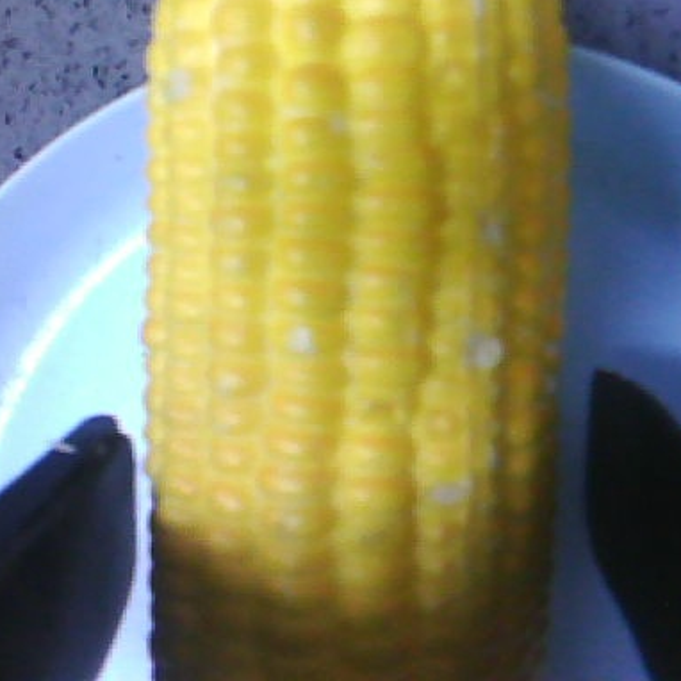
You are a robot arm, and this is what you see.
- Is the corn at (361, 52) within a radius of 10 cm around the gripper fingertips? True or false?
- True.
